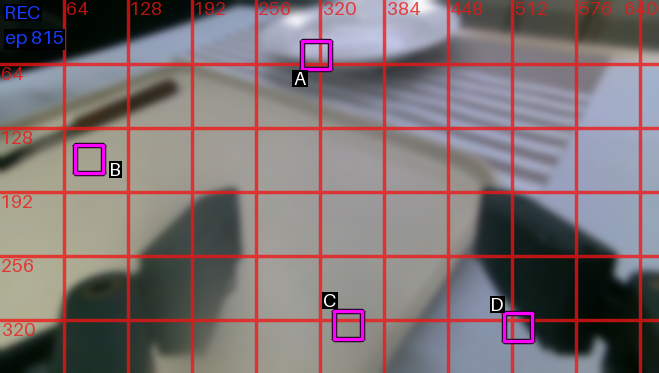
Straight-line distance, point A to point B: 9.7 in.
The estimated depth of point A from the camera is 15.0 in.
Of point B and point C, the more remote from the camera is point B.
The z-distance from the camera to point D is 5.5 in.
